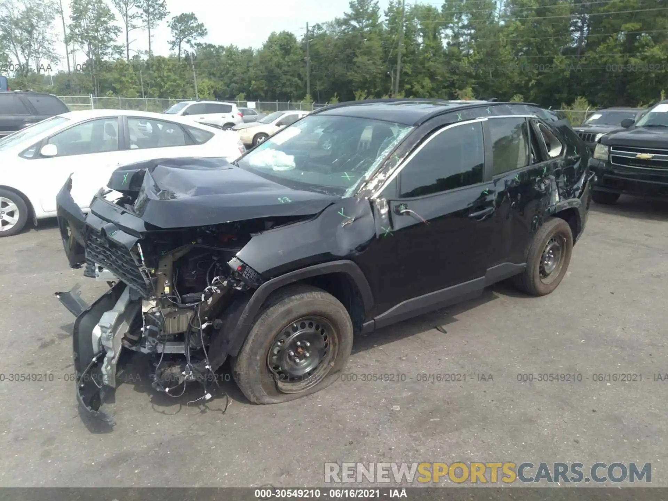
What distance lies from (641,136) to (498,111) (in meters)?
5.62

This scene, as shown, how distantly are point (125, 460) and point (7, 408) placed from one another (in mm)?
1040

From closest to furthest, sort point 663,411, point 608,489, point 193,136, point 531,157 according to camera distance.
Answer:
point 608,489 → point 663,411 → point 531,157 → point 193,136

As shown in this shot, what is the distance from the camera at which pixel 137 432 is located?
3.23 metres

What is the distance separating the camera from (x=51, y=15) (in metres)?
49.1

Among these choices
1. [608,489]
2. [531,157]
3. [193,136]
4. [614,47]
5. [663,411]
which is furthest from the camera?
[614,47]

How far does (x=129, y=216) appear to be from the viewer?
330cm

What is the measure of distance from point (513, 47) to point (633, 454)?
187ft

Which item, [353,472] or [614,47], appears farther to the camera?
[614,47]

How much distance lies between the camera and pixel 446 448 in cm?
316

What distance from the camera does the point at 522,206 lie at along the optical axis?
4.68 meters

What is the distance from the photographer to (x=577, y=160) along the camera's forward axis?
548cm

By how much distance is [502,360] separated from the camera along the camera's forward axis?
13.8 feet

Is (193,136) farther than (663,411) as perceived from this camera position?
Yes

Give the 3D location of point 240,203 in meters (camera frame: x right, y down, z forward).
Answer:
(-0.55, -0.27, 3.14)

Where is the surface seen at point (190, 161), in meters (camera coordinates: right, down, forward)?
(-1.13, -0.70, 4.21)

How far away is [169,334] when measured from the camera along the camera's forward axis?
3.17 metres

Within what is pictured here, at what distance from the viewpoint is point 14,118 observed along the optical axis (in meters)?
11.3

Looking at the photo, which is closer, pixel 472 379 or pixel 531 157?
pixel 472 379

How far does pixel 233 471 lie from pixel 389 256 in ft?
5.47

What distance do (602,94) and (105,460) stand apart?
2029 inches

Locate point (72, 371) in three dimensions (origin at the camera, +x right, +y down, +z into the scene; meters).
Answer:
(-1.88, 0.87, 3.86)

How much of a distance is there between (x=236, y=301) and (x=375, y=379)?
1.26 m
